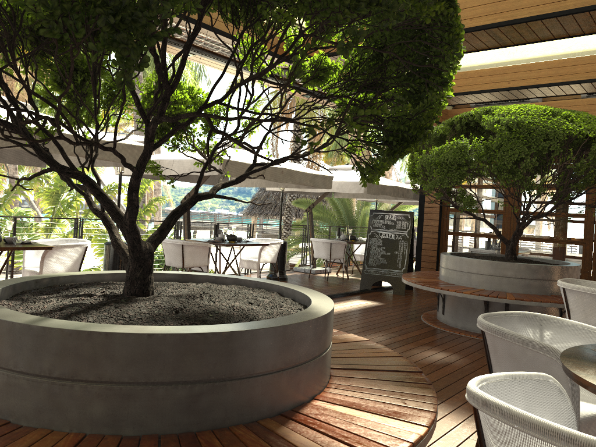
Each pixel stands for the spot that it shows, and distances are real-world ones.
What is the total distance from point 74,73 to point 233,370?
2300 millimetres

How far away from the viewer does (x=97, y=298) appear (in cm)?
224

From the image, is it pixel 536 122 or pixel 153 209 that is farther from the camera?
pixel 153 209

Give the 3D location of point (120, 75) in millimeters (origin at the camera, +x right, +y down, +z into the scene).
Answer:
(-414, -323, 1206)

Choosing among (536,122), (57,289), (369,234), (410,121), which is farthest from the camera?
(369,234)

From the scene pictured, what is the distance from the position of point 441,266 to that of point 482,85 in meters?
2.43

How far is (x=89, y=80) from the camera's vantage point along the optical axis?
321 cm

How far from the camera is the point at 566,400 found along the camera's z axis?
181 cm

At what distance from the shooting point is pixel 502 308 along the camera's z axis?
5725mm

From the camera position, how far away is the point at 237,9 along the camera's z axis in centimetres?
294

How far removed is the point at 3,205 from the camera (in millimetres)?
11381

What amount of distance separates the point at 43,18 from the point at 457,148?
4880mm

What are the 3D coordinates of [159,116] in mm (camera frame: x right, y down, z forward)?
(-493, -346, 1842)

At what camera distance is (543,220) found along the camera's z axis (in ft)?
29.0

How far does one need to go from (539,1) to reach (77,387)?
173 inches

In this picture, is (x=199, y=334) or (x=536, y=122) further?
(x=536, y=122)

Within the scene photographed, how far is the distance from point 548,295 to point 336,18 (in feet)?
17.1

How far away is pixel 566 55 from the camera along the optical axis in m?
7.77

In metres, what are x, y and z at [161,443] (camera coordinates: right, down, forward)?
(-0.42, 0.71, 1.60)

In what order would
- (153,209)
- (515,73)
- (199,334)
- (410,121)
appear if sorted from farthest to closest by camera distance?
(153,209), (515,73), (410,121), (199,334)

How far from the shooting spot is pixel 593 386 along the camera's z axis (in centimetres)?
174

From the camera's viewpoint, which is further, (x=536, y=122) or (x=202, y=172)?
(x=536, y=122)

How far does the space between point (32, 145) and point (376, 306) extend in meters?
5.82
